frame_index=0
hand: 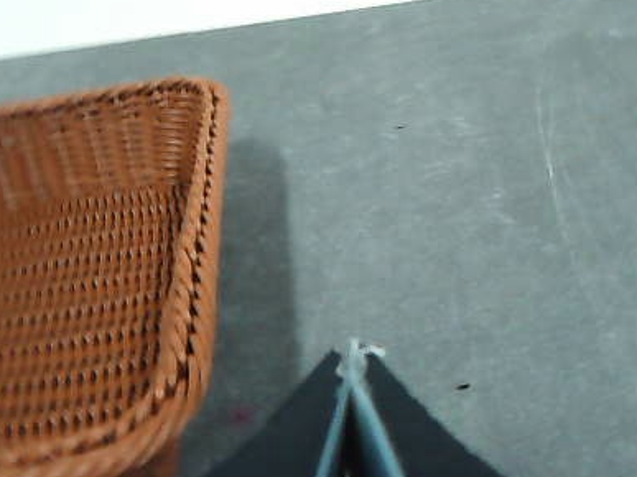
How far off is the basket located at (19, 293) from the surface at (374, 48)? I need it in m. 0.372
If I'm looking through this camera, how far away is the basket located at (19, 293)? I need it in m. 0.376
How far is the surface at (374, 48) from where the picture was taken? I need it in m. 0.630
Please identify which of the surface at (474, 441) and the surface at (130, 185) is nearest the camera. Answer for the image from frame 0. surface at (474, 441)
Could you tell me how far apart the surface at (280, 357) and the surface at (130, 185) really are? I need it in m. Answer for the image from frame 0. 0.180
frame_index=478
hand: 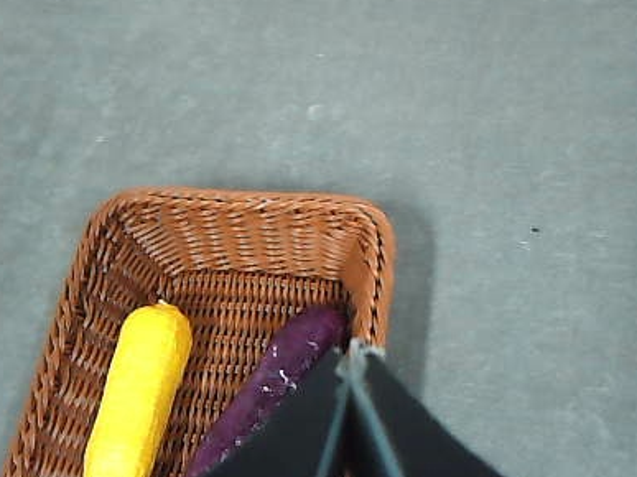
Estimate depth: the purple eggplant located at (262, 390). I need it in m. 0.416
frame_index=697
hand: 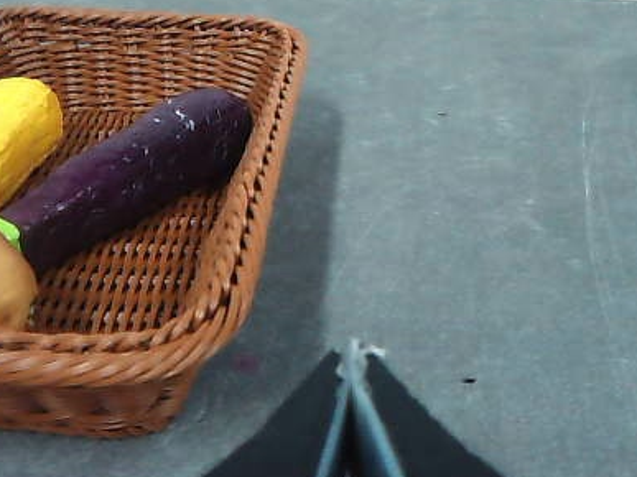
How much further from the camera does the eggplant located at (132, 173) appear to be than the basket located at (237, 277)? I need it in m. 0.093
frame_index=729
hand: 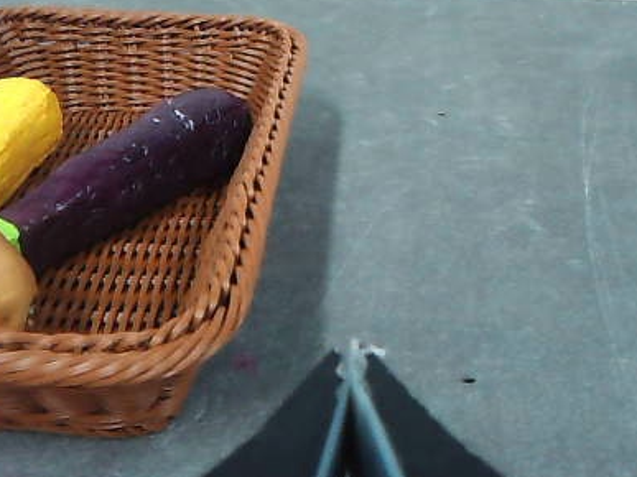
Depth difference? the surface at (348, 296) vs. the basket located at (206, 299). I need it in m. 0.106
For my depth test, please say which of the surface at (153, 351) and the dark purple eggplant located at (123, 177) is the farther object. dark purple eggplant located at (123, 177)
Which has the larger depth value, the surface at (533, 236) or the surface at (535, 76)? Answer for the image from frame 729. surface at (535, 76)
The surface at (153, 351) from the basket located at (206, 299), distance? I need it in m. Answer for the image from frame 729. 0.023
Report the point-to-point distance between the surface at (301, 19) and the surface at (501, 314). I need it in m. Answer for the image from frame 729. 0.394
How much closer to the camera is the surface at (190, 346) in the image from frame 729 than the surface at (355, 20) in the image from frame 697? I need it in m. 0.419
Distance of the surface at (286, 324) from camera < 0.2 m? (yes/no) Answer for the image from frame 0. no
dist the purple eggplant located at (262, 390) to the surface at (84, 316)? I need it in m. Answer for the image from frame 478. 0.121
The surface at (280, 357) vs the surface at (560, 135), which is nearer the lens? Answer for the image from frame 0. surface at (280, 357)
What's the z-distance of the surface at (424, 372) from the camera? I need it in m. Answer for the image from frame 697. 0.296
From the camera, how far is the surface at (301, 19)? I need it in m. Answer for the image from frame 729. 0.636
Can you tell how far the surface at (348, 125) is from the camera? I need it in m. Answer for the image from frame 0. 0.508
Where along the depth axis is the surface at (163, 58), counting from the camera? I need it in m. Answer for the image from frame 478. 0.613
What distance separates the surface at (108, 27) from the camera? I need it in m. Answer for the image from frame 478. 0.638
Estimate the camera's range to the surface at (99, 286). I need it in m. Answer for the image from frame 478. 0.464
